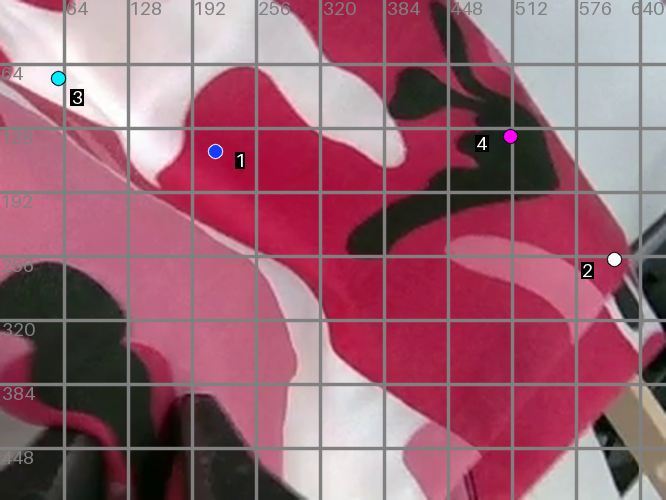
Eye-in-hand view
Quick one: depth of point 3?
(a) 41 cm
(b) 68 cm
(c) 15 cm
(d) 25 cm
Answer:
d
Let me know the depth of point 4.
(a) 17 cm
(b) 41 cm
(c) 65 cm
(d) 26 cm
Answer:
d
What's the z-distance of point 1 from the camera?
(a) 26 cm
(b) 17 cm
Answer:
a
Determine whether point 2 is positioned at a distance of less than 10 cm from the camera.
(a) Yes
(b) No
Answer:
b
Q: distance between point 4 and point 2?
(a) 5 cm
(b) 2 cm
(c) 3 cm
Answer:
a
